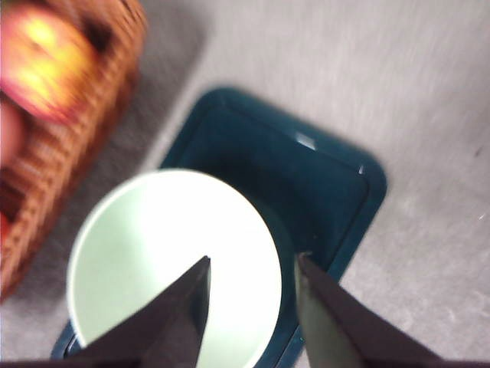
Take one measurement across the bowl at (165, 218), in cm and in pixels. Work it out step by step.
True size ≈ 13.1 cm
Edges: (73, 246), (281, 284)
Apparent size = sqrt((281 - 73)^2 + (284 - 246)^2) = 211 px
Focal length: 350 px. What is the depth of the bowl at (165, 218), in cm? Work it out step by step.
Distance from the camera = focal length * true size / apparent size = 350 * 13.1 / 211 = 21.7 cm
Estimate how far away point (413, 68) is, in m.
0.258
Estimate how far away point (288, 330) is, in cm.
24.4
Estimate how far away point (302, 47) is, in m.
0.276
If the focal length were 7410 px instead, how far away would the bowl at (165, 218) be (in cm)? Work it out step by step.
Distance from the camera = focal length * true size / apparent size = 7410 * 13.1 / 211 = 460.1 cm
